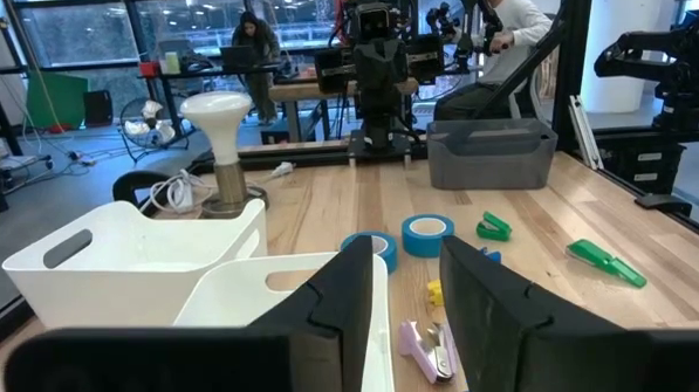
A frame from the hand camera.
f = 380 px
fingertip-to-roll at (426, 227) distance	34.6 centimeters
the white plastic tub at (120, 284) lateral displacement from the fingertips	left: 21.2 centimeters
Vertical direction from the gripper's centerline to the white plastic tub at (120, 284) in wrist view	down
